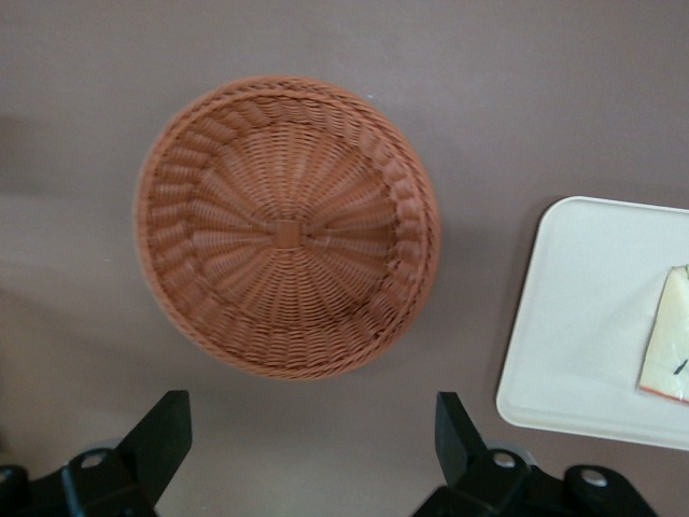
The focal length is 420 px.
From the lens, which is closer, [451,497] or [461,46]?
[451,497]

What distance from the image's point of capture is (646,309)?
1.441ft

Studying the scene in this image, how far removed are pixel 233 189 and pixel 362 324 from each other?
193 millimetres

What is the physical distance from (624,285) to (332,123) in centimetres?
34.4

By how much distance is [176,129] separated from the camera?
0.372 meters

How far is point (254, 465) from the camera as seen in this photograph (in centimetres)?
53.4

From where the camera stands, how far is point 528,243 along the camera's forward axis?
43.2 centimetres

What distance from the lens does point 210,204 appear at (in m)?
0.433

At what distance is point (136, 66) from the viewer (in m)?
0.415

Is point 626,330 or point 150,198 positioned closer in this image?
point 150,198

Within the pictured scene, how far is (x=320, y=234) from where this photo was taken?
43.2cm

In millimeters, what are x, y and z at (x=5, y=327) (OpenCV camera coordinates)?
(-418, 78, 509)

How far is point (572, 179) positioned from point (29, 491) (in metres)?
0.453

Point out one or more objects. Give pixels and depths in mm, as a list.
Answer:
- sandwich [668,349]: 449 mm
- tray [603,324]: 447 mm
- basket [285,226]: 432 mm

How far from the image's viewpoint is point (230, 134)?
406 millimetres

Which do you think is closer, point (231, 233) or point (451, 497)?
point (451, 497)

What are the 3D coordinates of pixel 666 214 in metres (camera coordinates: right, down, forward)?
(0.317, -0.049, 0.412)

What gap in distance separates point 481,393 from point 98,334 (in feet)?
1.512
